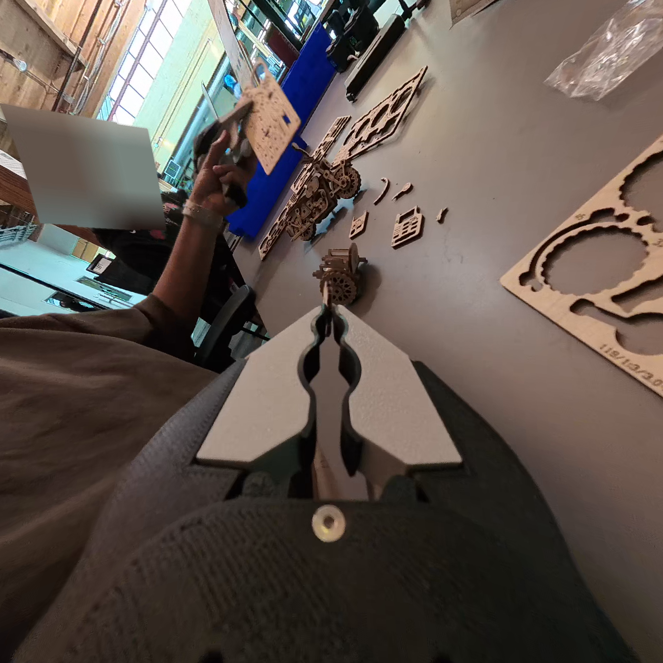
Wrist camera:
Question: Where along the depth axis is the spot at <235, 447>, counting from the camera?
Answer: 6.7 centimetres

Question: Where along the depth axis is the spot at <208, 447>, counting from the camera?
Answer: 6.7 centimetres

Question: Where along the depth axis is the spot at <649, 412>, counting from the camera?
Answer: 9.1 centimetres

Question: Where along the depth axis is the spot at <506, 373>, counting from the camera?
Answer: 12.9 centimetres

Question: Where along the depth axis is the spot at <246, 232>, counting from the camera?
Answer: 70.5 centimetres

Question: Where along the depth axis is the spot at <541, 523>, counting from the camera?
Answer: 5.4 centimetres

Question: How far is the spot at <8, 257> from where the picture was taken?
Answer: 410.8 centimetres

